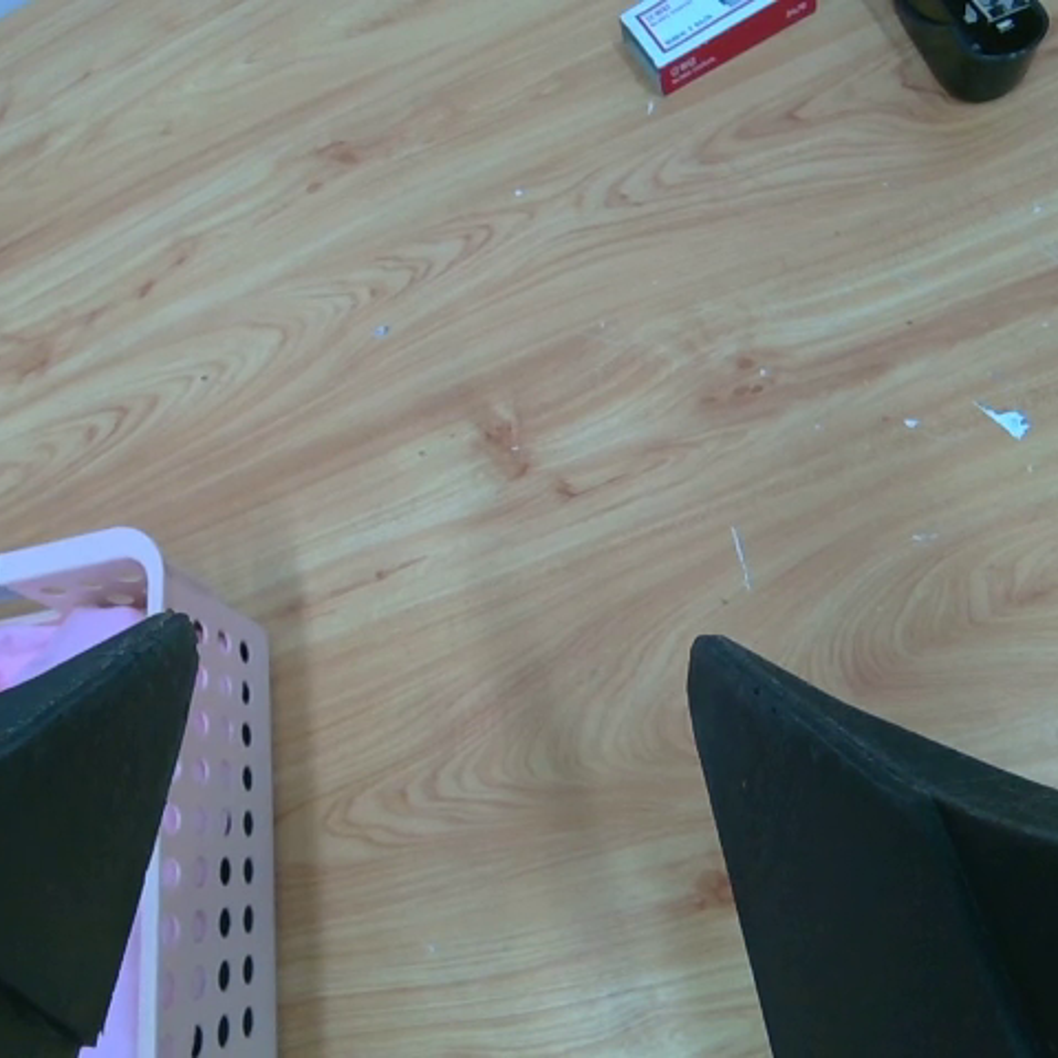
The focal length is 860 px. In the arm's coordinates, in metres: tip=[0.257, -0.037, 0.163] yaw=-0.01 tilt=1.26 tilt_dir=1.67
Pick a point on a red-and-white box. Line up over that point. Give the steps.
Red-and-white box: at (679, 38)
Going straight down, the gripper lands at: (597, 755)
Error right in the picture ≈ 0.051 m
Error up in the picture ≈ 0.280 m
Picture right, in the arm's axes = (cos(yaw), sin(yaw)) = (cos(-0.01), sin(-0.01)) = (1.000, -0.010)
Picture up, in the arm's axes = (-sin(yaw), cos(yaw)) = (0.010, 1.000)
Move = error right × picture right + error up × picture up = 0.051 × (1.000, -0.010) + 0.280 × (0.010, 1.000) = (0.054, 0.279) m
Goal = tip + move = (0.257, -0.037) + (0.054, 0.279) = (0.311, 0.242) m
Distance to move = √(0.054² + 0.279²) = 0.284 m
Already lined up (within 0.02 m)? 0.284 ≥ 0.02, so no
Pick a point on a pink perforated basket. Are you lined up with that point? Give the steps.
Pink perforated basket: at (195, 992)
Going straight down, the gripper lands at: (597, 755)
Error right in the picture ≈ -0.107 m
Error up in the picture ≈ -0.071 m
Picture right, in the arm's axes = (cos(yaw), sin(yaw)) = (cos(-0.01), sin(-0.01)) = (1.000, -0.010)
Picture up, in the arm's axes = (-sin(yaw), cos(yaw)) = (0.010, 1.000)
Move = error right × picture right + error up × picture up = -0.107 × (1.000, -0.010) + (-0.071) × (0.010, 1.000) = (-0.108, -0.070) m
Goal = tip + move = (0.257, -0.037) + (-0.108, -0.070) = (0.149, -0.107) m
Distance to move = √((-0.108)² + (-0.070)²) = 0.129 m
Lined up (within 0.02 m)? 0.129 ≥ 0.02, so no
